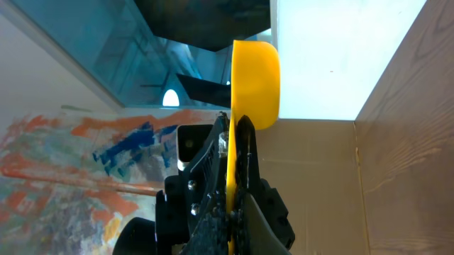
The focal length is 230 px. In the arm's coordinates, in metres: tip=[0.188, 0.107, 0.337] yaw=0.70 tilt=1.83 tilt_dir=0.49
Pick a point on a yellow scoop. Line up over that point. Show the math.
Yellow scoop: at (256, 71)
Going straight down, the gripper lands: right of the image
Gap right in the image: about 0.045 m (measured parallel to the ground, though from here the point appears left of the landing spot)
Gap up in the image: about -0.056 m
Image right, in the arm's axes = (cos(yaw), sin(yaw)) = (cos(0.70), sin(0.70)) = (0.765, 0.644)
Image up, in the arm's axes = (-sin(yaw), cos(yaw)) = (-0.644, 0.765)
Move = gap right * image right + gap up * image up = 0.045 * (0.765, 0.644) + (-0.056) * (-0.644, 0.765) = (0.070, -0.014) m
Goal = tip + move = (0.188, 0.107) + (0.070, -0.014) = (0.258, 0.093) m
Length of the move = sqrt(0.070^2 + (-0.014)^2) = 0.071 m
Lined up already (within 0.02 m)? 0.071 >= 0.02, so no
